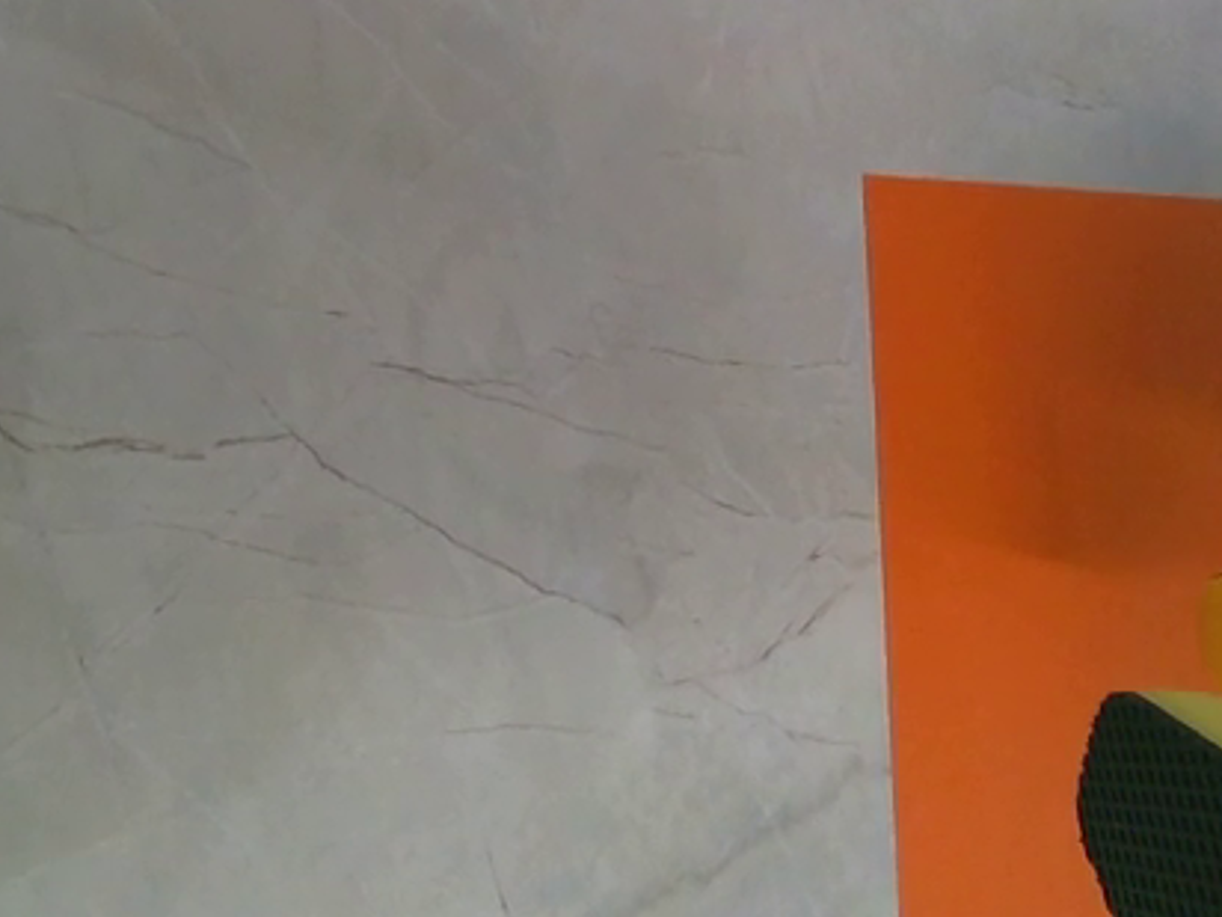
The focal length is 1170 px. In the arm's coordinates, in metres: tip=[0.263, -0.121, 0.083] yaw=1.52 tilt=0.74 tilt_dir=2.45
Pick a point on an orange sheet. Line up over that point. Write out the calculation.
Orange sheet: at (1143, 399)
Spot straight below the gripper: (258, 641)
Error right in the picture: about 0.181 m
Error up in the picture: about 0.034 m
Picture right, in the arm's axes = (cos(yaw), sin(yaw)) = (cos(1.52), sin(1.52)) = (0.051, 0.999)
Picture up, in the arm's axes = (-sin(yaw), cos(yaw)) = (-0.999, 0.051)
Move = error right * picture right + error up * picture up = 0.181 * (0.051, 0.999) + 0.034 * (-0.999, 0.051) = (-0.025, 0.183) m
Target = tip + move = (0.263, -0.121) + (-0.025, 0.183) = (0.238, 0.062) m
Length of the move = sqrt((-0.025)^2 + 0.183^2) = 0.185 m
Lined up to begin with (within 0.02 m)? 0.185 >= 0.02, so no
